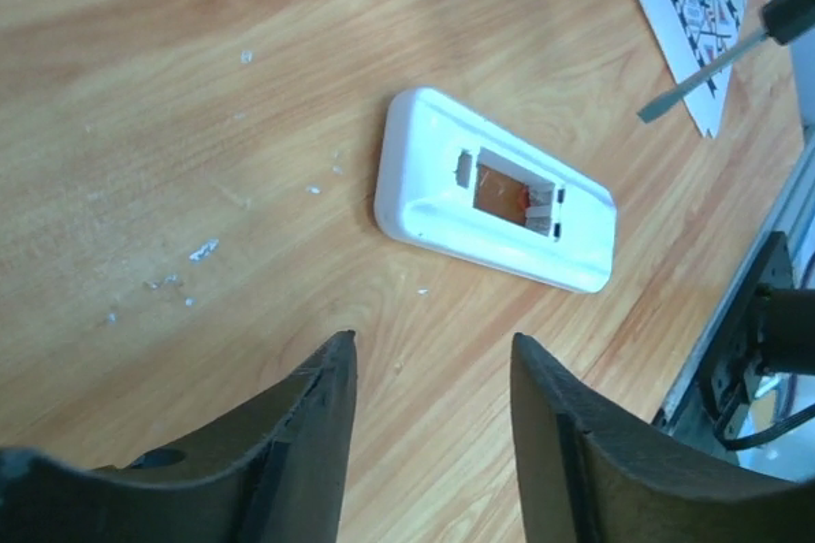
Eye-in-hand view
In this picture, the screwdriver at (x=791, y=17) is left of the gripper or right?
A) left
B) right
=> B
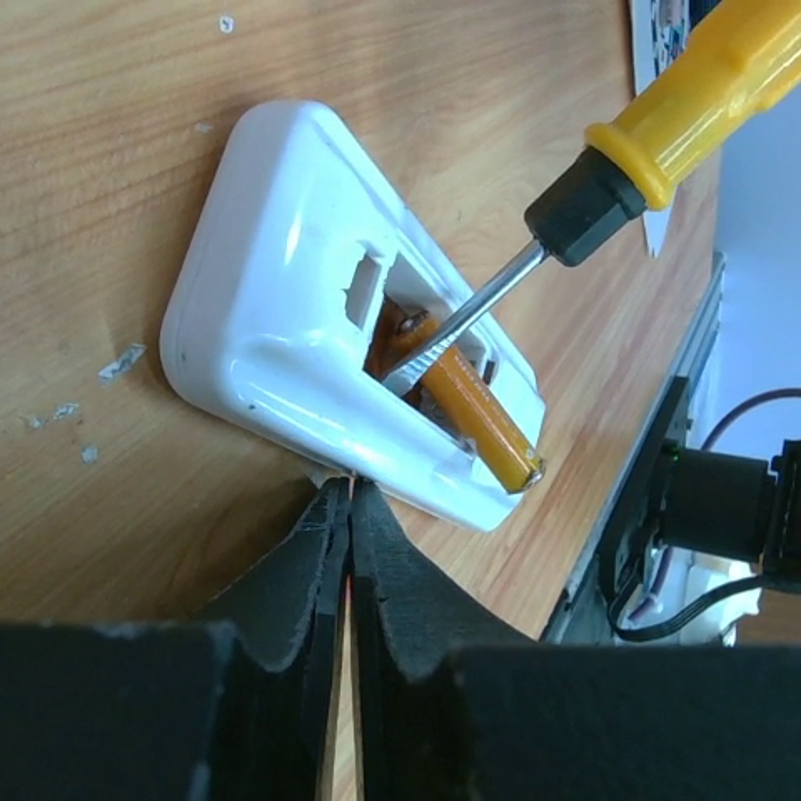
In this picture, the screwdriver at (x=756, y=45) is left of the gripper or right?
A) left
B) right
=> B
